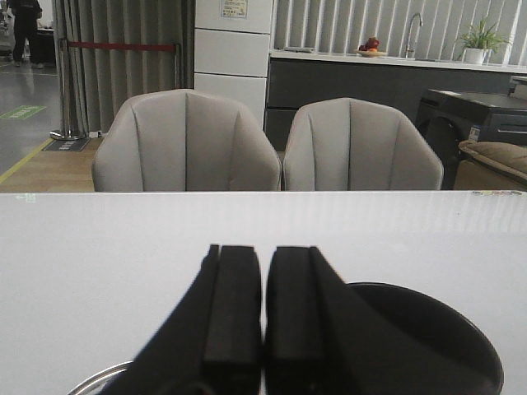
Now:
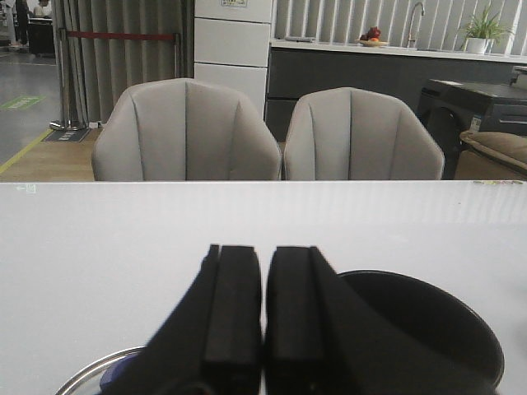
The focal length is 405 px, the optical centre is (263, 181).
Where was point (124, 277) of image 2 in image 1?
[124, 289]
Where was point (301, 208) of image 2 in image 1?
[301, 218]
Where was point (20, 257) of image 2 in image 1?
[19, 268]
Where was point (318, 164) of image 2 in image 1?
[317, 174]
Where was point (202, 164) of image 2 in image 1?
[202, 174]
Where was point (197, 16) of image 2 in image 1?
[197, 27]
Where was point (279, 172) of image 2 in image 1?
[279, 182]
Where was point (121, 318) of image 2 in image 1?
[120, 330]
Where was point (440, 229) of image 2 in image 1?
[439, 239]
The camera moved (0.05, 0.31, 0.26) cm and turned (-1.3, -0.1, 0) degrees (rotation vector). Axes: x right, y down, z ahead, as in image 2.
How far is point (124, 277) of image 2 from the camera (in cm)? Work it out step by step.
In image 1: (124, 289)
Lens distortion: small
Corrected for the turn = (124, 289) rotated by (1.3, 0.1, 0) degrees = (126, 279)
Disparity in x = 126 − 124 = 2 px, too small to triangulate
Depth ≈ 55.2 cm
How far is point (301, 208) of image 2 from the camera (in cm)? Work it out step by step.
In image 1: (301, 218)
Lens distortion: small
Corrected for the turn = (301, 218) rotated by (1.3, 0.1, 0) degrees = (302, 209)
Disparity in x = 302 − 301 = 1 px, too small to triangulate
Depth ≈ 80.2 cm
